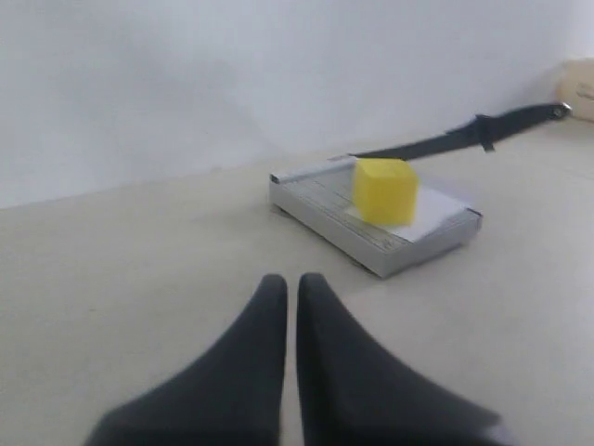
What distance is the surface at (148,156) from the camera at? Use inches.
26.5 inches
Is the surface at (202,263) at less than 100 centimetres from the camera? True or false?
True
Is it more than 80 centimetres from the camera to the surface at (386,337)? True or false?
False
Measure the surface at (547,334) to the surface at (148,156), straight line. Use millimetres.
555 millimetres
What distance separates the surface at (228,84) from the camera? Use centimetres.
69.9 centimetres
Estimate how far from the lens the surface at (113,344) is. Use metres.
0.394 metres
